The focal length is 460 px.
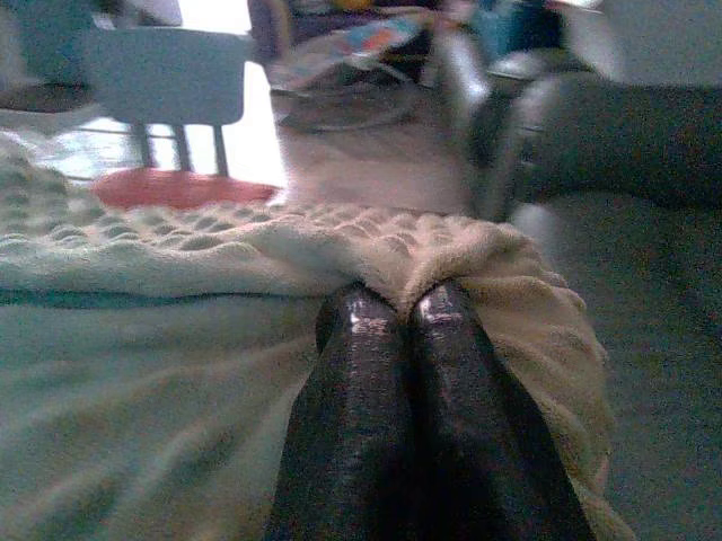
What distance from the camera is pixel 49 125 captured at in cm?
116.0

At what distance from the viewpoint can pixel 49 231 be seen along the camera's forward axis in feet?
0.541

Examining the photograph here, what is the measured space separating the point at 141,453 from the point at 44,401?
1.02 inches

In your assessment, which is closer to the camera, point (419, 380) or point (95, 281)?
point (419, 380)

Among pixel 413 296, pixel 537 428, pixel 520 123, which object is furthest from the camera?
pixel 520 123

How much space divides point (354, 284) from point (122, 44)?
102.5 cm

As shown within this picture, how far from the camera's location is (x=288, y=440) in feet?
0.212

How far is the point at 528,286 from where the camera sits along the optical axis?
0.118 meters

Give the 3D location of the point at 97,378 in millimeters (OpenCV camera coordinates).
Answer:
(-56, 24, 96)

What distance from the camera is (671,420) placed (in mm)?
440

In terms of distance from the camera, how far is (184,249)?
120mm

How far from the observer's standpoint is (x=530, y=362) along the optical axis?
100mm

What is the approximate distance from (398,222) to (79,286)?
91mm

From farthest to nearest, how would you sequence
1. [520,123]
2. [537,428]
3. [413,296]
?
[520,123] → [413,296] → [537,428]

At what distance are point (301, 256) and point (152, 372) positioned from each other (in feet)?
0.134

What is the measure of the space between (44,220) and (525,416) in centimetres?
18.5

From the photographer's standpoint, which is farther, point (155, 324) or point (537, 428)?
point (155, 324)

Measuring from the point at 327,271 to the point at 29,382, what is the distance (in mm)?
67

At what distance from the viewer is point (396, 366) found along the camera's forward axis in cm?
6.5

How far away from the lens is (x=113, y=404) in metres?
0.088

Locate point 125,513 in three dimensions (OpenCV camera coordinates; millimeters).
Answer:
(-38, 40, 73)

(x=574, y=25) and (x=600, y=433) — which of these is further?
(x=574, y=25)

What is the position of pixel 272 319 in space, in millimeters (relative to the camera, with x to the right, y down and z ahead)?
(-21, 12, 105)
